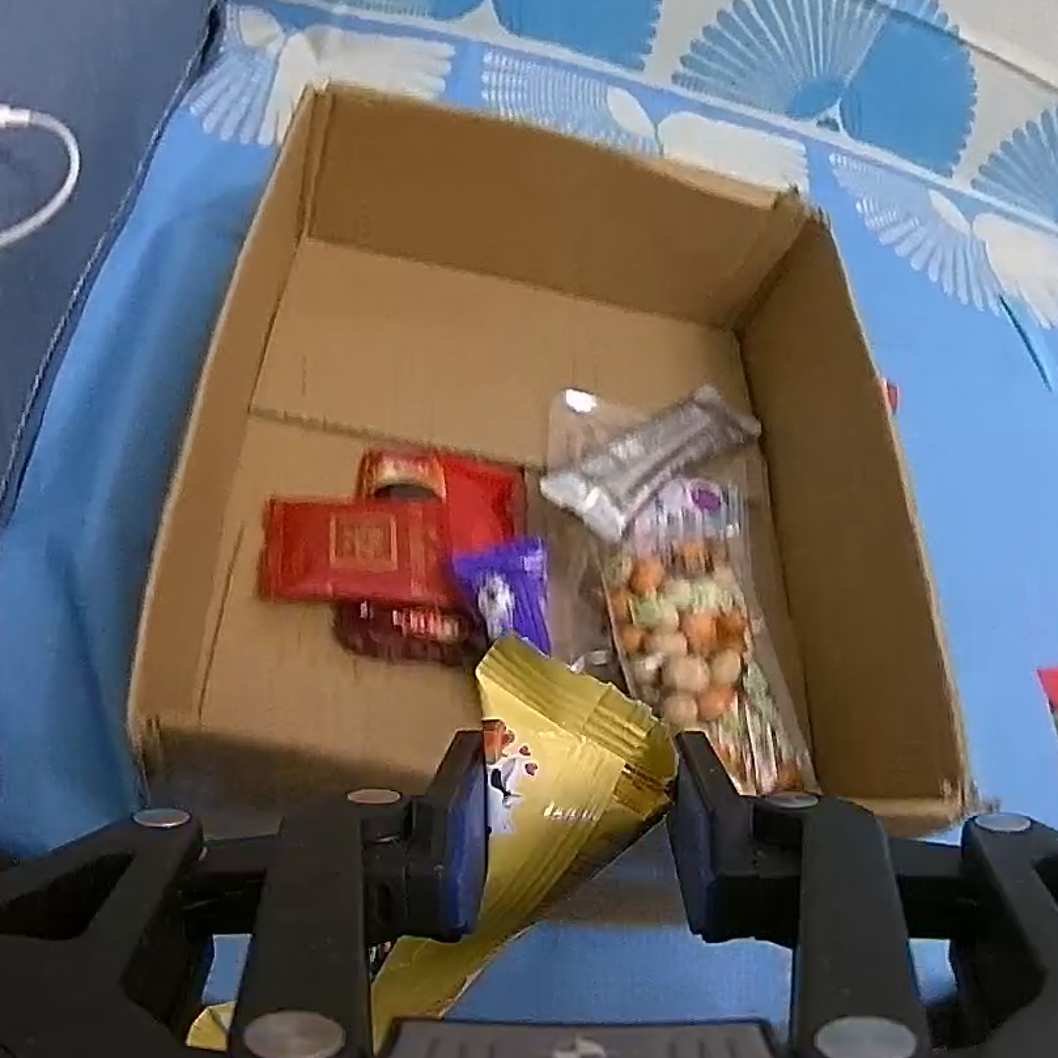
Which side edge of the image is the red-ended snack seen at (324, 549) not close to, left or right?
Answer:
right
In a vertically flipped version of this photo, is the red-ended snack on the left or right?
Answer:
left
